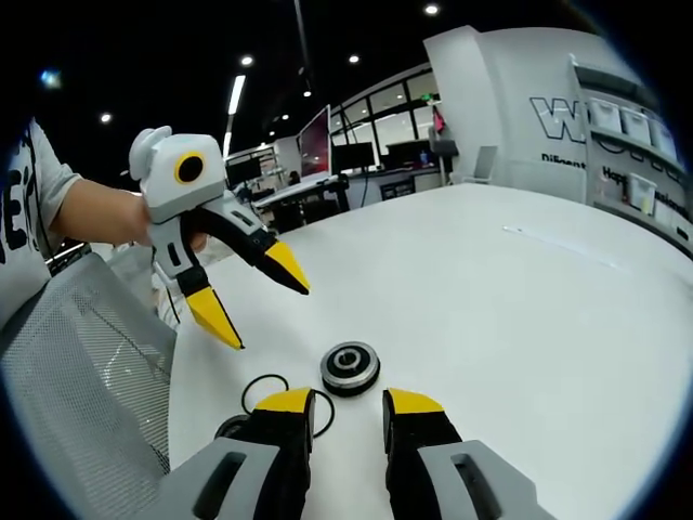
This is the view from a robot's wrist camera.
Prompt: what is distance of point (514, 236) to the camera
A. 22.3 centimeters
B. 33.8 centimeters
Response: B.

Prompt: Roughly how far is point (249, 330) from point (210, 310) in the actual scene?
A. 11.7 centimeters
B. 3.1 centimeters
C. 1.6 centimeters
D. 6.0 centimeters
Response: A.

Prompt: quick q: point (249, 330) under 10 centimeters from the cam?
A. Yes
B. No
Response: B.

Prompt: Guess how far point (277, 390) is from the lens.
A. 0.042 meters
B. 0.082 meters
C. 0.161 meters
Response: C.

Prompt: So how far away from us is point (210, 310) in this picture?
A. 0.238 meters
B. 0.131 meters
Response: B.

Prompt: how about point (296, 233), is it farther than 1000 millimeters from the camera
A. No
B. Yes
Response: A.

